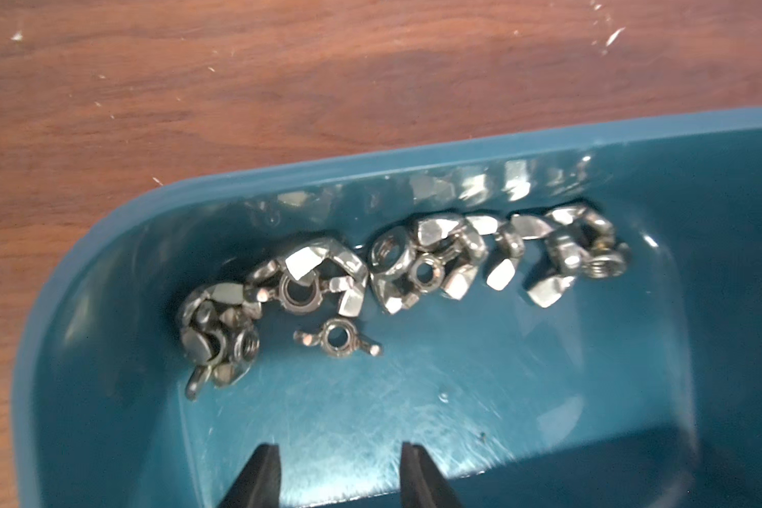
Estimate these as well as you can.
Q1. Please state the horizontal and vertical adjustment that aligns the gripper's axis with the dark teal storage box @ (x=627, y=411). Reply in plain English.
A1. You'd move 13.1 centimetres to the right and 4.0 centimetres down.

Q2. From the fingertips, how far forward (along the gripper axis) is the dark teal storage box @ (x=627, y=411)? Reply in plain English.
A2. Roughly 4.6 centimetres.

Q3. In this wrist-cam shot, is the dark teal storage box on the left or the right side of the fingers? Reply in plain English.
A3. The dark teal storage box? right.

